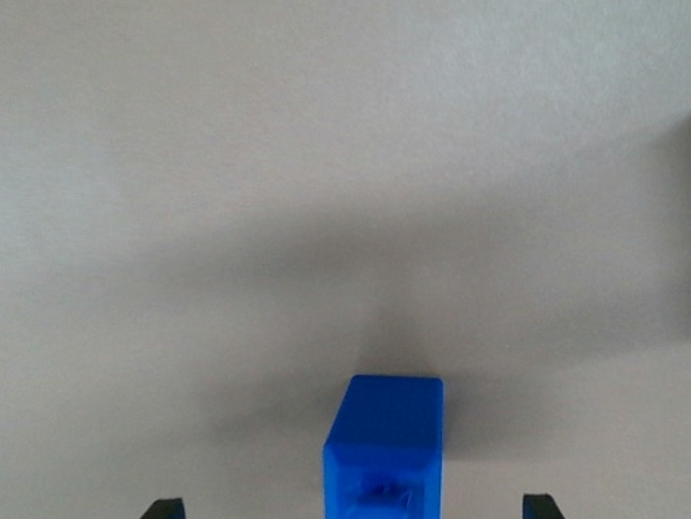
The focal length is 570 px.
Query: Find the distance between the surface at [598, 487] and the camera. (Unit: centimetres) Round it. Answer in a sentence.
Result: Along the camera's viewing axis, the surface at [598, 487] is 27 centimetres out.
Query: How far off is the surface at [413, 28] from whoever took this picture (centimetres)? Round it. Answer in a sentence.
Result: The z-distance from the camera to the surface at [413, 28] is 24 centimetres.
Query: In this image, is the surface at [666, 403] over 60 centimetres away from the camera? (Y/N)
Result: N
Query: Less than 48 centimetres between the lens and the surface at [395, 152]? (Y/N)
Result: Y
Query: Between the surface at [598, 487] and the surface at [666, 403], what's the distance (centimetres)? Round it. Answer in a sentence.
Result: Measured point to point, the surface at [598, 487] and the surface at [666, 403] are 5 centimetres apart.
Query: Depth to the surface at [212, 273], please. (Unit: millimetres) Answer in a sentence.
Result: Relative to the camera, the surface at [212, 273] sits at a depth of 279 millimetres.
